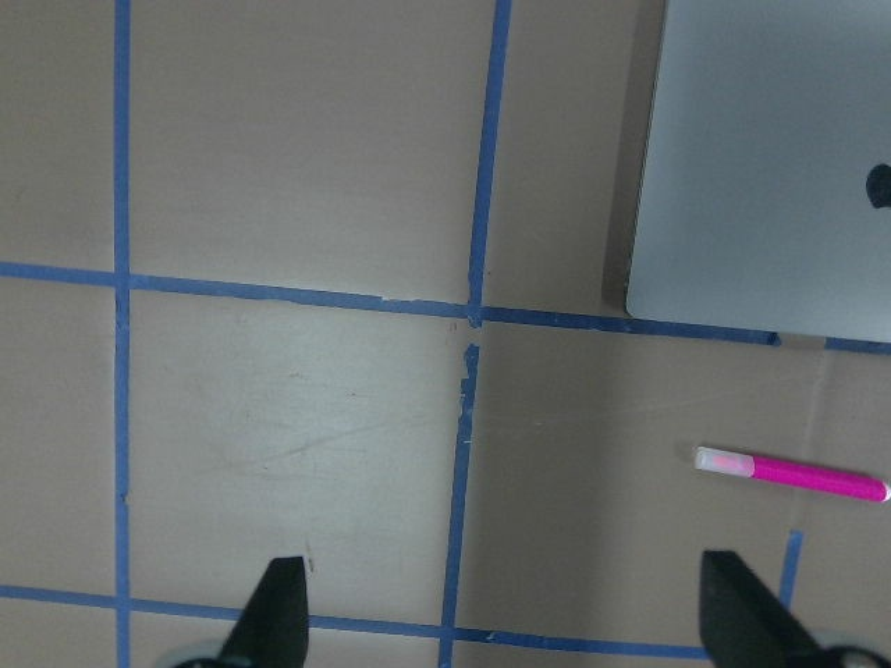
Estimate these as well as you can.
distance from fingertips to the pen at pixel (x=781, y=472) (cm):
35.3
